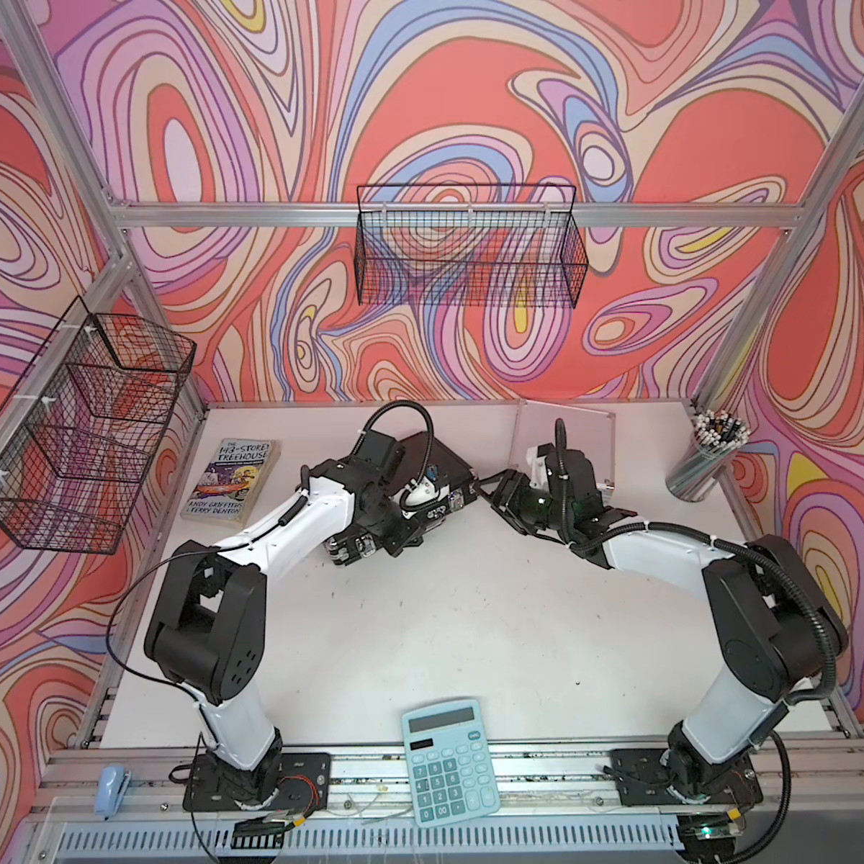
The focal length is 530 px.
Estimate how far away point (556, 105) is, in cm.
81.1
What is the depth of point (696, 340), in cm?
114.5
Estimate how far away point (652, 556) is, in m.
0.61
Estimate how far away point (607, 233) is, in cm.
96.7
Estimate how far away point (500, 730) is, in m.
0.80
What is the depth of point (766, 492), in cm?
104.3
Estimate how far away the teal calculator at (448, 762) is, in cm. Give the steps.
Endpoints: (406, 769), (490, 754)
Actual size ~ 12.1 cm
Apparent size = sqrt((490 - 406)**2 + (769 - 754)**2) = 85 px
Depth = focal length * actual size / apparent size = 530 * 12.1 / 85 = 75.4 cm
